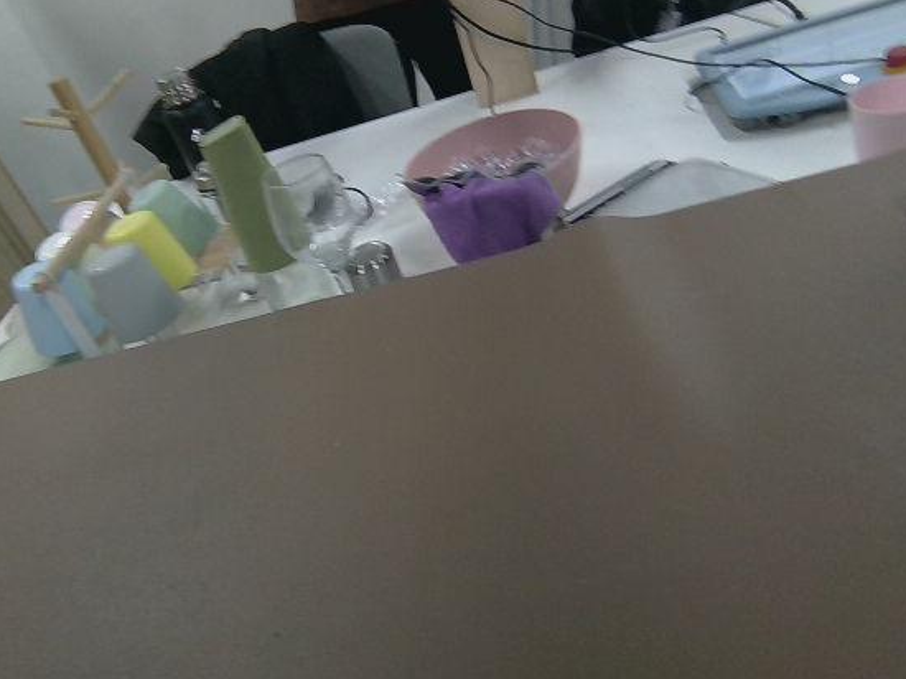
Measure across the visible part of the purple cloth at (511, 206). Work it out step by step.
Physical size ~ 12.2 cm
Edges: (435, 228), (555, 195)
Apparent size = sqrt((555 - 435)**2 + (228 - 195)**2) = 124 px
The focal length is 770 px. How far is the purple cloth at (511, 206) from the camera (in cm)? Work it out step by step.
Distance from the camera = focal length * physical size / apparent size = 770 * 12.2 / 124 = 75.8 cm
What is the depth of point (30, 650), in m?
0.457
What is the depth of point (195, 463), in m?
0.547
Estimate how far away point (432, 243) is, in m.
0.894
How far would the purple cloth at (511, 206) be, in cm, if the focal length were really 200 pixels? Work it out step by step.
Distance from the camera = focal length * physical size / apparent size = 200 * 12.2 / 124 = 19.7 cm
